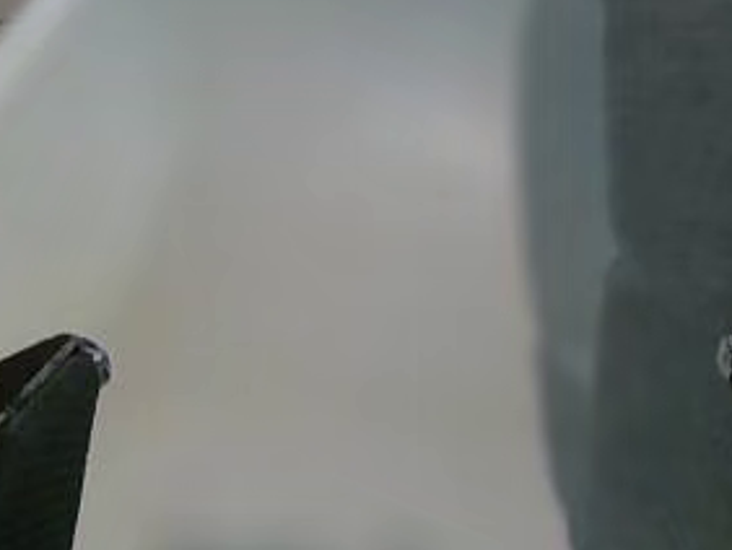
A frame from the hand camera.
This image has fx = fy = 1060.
> Estimate depth: the surface at (219, 68).
50.3 cm
> What is the depth value of the surface at (484, 431)?
46.8 cm
> What depth would a depth sensor at the camera report for the surface at (260, 548)?
43.2 cm
> Which of the surface at (569, 502) or the surface at (35, 457) is the shorter distance from the camera?
the surface at (35, 457)
